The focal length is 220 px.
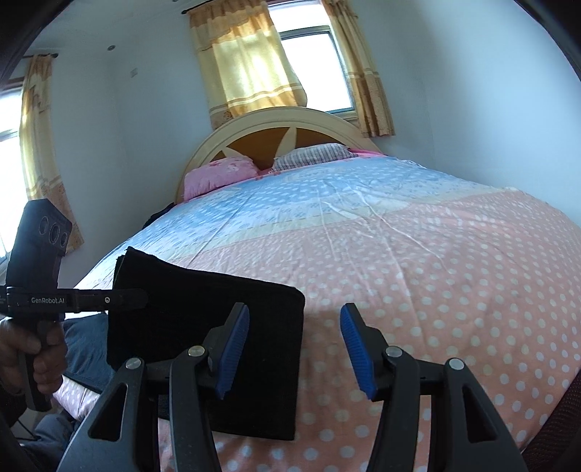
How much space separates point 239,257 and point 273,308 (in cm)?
24.4

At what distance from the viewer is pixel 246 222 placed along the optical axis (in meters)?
0.608

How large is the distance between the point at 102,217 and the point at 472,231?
2.316m

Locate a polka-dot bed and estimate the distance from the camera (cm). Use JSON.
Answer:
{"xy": [418, 272], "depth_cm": 22.4}

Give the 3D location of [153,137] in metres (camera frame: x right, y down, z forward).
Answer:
(-1.408, -1.130, 1.723)

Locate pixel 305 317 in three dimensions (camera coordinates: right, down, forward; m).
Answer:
(0.013, 0.069, 0.220)

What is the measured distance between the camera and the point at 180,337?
16.7cm

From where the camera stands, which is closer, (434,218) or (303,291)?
(303,291)

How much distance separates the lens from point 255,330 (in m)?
0.173

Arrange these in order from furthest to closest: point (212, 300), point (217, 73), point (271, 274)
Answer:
point (217, 73), point (271, 274), point (212, 300)

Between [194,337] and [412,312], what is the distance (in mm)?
199

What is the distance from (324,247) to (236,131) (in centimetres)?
175.6

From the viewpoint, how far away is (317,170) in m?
1.175

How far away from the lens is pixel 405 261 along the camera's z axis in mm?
249

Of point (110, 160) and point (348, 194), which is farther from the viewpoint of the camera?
point (110, 160)

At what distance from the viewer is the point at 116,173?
1.636 m

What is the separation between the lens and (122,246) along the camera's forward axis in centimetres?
92.1

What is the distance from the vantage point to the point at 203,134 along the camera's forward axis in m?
1.749
